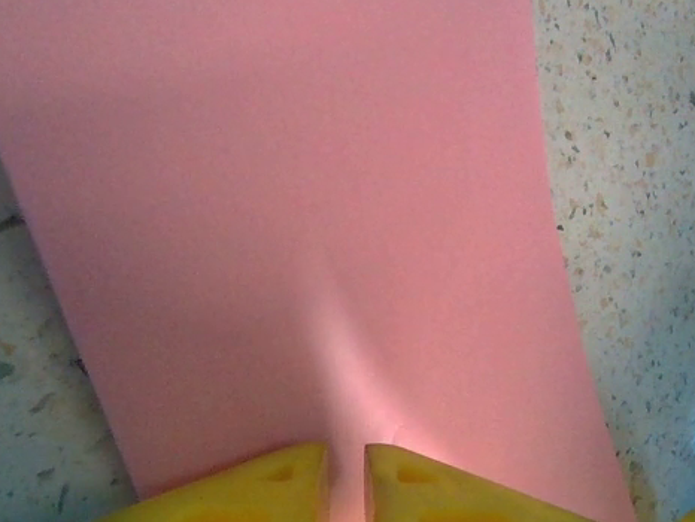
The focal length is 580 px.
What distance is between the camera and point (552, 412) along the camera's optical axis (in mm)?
128

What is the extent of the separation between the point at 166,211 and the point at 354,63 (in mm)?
40

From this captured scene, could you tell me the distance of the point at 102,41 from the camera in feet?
0.238

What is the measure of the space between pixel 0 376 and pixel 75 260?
0.054ft

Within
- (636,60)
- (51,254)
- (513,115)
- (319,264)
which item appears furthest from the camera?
(636,60)

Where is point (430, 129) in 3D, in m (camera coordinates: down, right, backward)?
(-0.024, 0.015, -0.105)

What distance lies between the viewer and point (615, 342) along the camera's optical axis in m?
0.142

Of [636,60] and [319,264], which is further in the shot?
[636,60]

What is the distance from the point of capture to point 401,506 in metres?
0.070

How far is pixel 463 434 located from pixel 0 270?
84 mm

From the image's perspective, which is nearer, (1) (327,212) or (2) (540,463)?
(1) (327,212)

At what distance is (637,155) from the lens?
0.144 m

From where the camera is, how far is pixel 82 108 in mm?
72

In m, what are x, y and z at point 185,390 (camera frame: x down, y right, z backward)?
(0.018, -0.023, -0.081)

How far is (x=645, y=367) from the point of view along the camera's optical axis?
0.151m

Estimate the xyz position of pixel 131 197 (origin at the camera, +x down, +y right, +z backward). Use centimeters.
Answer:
(-0.8, -2.8, -7.6)

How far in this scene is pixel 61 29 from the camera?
7.0cm

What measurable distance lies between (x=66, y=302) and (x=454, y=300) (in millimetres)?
67

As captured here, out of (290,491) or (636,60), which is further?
(636,60)

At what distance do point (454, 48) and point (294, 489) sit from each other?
0.264ft

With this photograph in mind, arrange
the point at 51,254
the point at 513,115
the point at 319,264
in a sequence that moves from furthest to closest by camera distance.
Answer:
the point at 513,115, the point at 319,264, the point at 51,254

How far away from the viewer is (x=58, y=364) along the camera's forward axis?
7.2 cm
